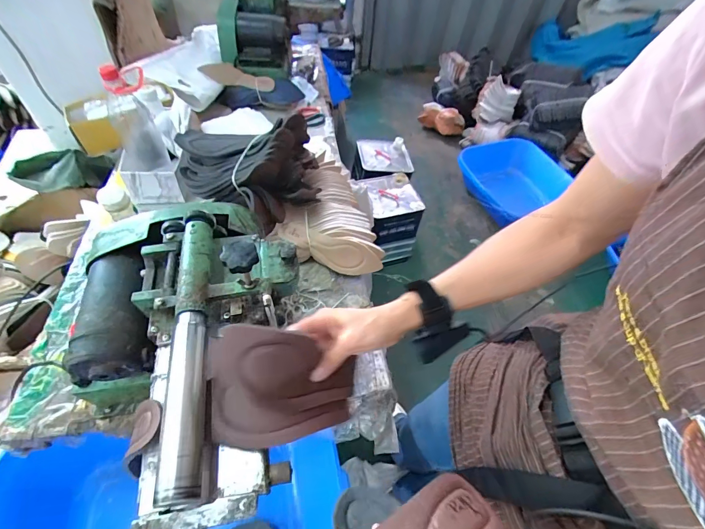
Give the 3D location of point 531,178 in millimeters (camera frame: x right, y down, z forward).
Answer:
(916, -440, 1803)

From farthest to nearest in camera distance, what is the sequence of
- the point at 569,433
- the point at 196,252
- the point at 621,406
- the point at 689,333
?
the point at 196,252, the point at 569,433, the point at 621,406, the point at 689,333

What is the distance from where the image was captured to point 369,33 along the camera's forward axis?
2156 mm

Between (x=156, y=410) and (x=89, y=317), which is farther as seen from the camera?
(x=89, y=317)

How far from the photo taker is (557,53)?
2.23 metres

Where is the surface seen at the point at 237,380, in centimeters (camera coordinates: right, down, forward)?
(-10.7, 10.7, 32.7)

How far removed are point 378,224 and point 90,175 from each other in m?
0.95

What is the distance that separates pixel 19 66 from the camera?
3.124 ft

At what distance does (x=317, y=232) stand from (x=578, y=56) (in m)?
2.36

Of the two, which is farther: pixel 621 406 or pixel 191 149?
pixel 191 149

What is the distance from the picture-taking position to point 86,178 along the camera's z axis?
1085 mm

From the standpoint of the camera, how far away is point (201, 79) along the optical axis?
3.341 feet

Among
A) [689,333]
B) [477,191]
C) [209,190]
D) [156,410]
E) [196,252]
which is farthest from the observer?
[477,191]

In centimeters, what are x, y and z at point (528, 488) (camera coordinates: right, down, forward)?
(17.1, 21.8, 34.2)

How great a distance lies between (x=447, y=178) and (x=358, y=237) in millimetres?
1268

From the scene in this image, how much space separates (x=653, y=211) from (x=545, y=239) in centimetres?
15.0

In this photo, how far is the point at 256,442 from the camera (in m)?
0.35

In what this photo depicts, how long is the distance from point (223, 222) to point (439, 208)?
4.566ft

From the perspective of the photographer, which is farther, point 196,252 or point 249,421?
point 196,252

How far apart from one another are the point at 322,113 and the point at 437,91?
1.20m

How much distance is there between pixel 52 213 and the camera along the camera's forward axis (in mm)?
1142

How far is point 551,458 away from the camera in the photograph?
0.33 m

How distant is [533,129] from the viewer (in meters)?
1.78
